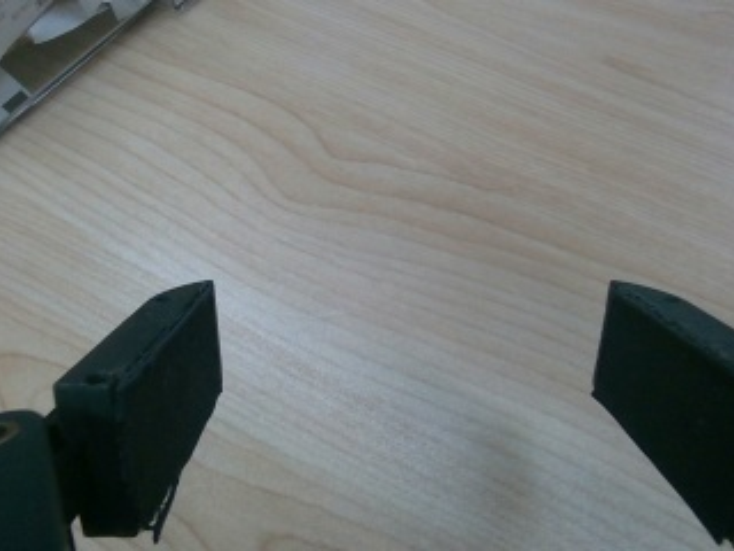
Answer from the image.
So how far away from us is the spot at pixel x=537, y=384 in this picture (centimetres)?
14.5cm.

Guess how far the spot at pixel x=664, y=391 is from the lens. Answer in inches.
Roughly 3.1in.

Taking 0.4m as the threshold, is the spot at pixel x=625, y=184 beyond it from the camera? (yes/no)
No

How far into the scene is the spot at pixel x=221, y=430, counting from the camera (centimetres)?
Maybe 13.8cm.

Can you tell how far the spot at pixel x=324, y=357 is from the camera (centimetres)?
The depth is 14.9cm.

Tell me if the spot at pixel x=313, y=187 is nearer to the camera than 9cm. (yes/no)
No

